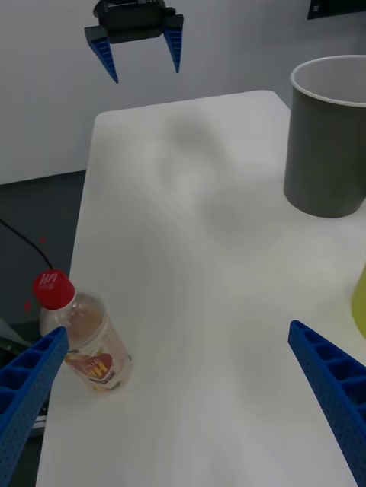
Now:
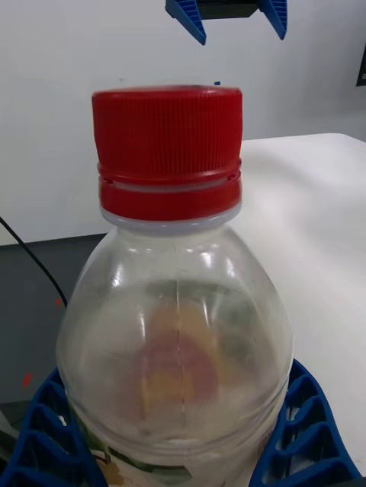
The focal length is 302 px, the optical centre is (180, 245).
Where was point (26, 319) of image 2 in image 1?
[16, 258]
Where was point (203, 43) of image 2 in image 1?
[116, 82]
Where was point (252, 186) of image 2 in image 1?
[177, 164]
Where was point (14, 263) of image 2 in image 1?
out of view
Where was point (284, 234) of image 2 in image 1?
[186, 214]
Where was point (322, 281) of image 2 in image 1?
[198, 252]
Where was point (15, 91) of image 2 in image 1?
out of view
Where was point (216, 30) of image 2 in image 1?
out of view
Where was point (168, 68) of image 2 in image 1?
out of view
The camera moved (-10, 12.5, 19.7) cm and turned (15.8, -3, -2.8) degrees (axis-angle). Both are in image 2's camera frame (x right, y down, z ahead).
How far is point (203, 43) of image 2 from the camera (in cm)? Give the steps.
Match in image 1: (116, 82)
Lens distortion: too large to triangulate
Estimated depth ≈ 38.2 cm
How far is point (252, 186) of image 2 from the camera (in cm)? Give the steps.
Match in image 1: (177, 164)
Lens distortion: small
With the camera's turn undone = (177, 164) rotated by (-15.8, 3, 2.8) degrees = (195, 249)
Disparity in y = 249 - 186 = 63 px
Pixels from centre = 249 - 245 = 4 px
Depth = (focal length × move down - pixels from centre × move ahead) / disparity = (302 × 12.5 - 4 × 19.7) / 63 = (3775 - 78.8) / 63 = 3696.2 / 63 = 58.7 cm
